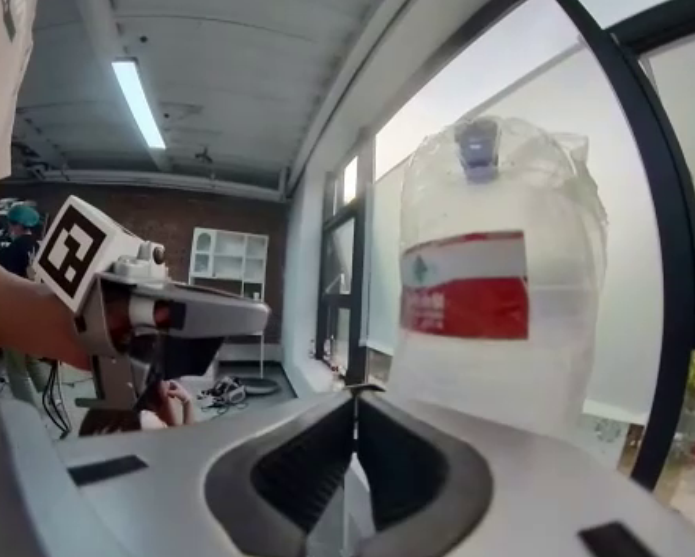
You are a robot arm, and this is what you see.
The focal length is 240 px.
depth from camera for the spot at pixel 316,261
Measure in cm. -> 268.1 cm
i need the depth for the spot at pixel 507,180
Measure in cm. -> 19.0 cm
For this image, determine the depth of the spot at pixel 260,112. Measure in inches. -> 82.1 in
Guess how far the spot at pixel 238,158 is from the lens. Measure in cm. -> 295.2 cm
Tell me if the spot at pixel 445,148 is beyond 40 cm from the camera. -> no
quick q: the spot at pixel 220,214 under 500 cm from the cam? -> yes
